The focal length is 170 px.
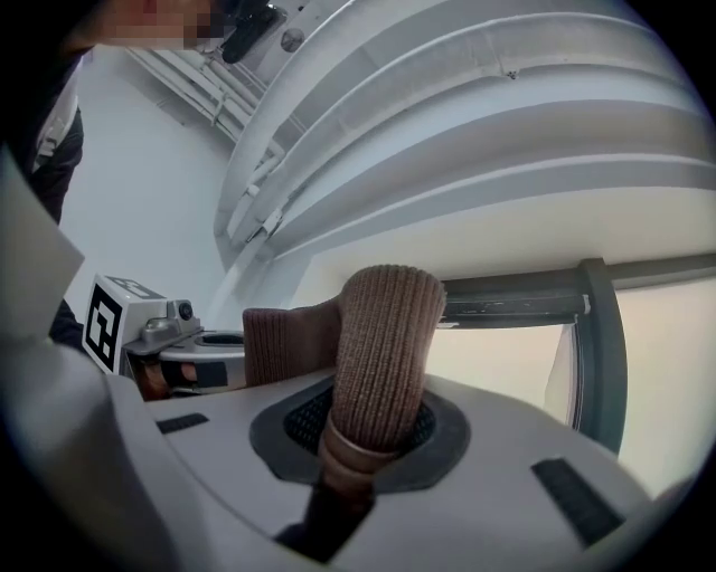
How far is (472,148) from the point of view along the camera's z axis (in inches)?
13.96

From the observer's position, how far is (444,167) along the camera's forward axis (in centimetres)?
43.8

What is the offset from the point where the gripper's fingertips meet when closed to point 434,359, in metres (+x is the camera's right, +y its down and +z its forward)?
(0.271, 0.209, 0.427)

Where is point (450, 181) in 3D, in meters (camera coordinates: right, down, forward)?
(0.263, -0.297, 0.408)

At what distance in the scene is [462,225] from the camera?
360mm

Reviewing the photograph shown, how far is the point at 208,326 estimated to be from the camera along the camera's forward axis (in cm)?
80.8

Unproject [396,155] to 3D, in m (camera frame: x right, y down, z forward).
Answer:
(0.121, -0.416, 0.463)

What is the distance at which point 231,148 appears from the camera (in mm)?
1191

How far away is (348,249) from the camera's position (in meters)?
0.593

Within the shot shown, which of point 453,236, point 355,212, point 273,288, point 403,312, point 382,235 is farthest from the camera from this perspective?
point 273,288

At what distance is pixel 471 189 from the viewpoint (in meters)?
0.336

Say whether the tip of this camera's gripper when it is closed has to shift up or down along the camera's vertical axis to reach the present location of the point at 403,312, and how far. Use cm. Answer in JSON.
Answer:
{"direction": "up", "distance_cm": 4.2}

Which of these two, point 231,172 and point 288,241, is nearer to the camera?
point 231,172

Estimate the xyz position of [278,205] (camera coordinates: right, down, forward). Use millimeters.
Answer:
(-389, -382, 724)

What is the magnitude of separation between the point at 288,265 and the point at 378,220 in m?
0.598

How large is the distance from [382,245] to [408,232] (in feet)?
0.345

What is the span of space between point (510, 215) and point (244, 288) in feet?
5.297

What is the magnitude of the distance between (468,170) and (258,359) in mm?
609

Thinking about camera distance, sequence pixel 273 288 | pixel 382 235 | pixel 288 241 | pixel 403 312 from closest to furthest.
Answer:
pixel 403 312 < pixel 382 235 < pixel 273 288 < pixel 288 241

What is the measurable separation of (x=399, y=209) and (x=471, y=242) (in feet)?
0.760

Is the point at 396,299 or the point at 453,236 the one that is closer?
the point at 396,299

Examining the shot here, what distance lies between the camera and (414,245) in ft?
1.573

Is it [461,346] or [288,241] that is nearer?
[461,346]

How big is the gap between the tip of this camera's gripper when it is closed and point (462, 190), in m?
0.468

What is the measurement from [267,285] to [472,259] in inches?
41.94

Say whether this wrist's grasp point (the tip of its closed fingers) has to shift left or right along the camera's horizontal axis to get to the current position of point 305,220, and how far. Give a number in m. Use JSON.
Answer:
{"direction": "left", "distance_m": 0.278}

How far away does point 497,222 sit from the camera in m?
0.315
